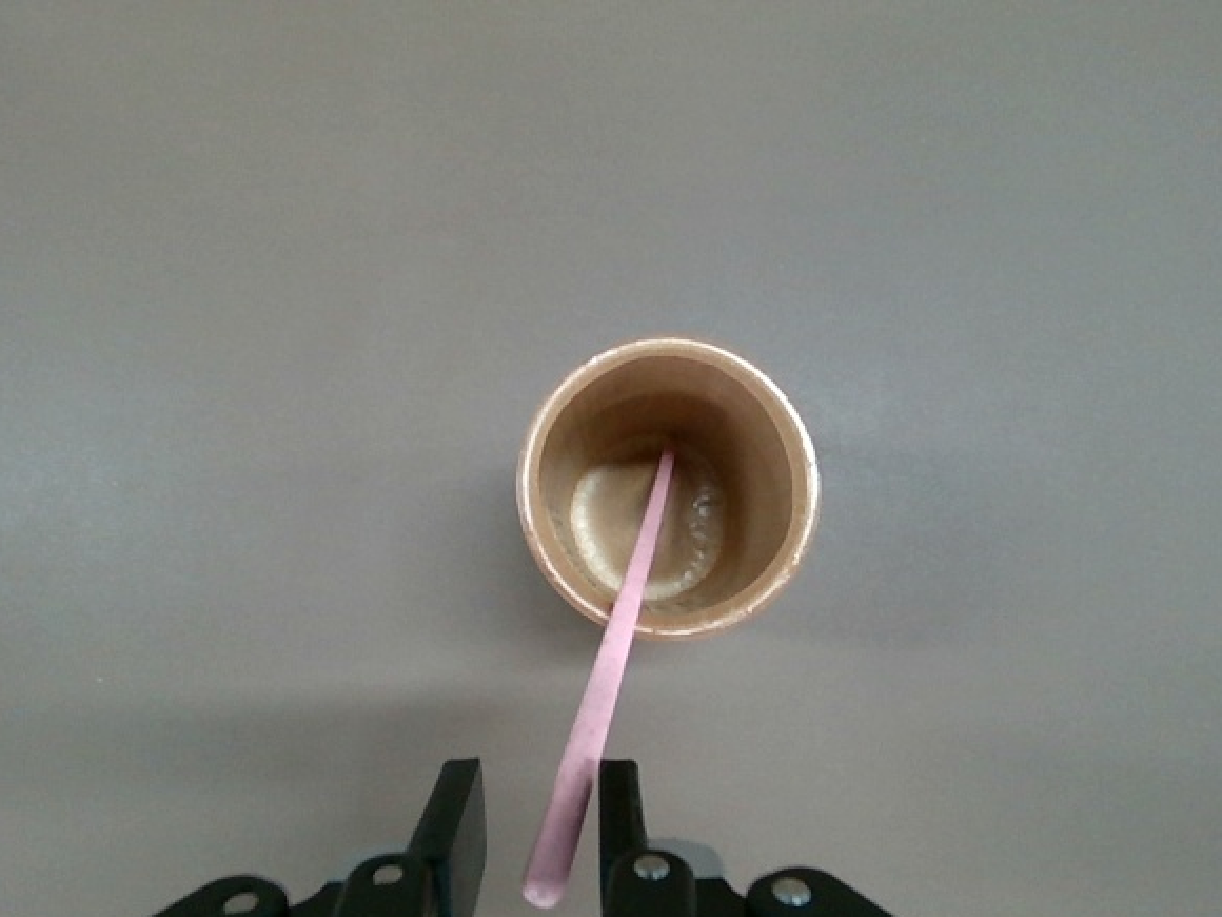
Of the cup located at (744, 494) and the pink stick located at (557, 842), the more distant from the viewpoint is the cup.
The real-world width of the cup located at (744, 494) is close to 75 mm.
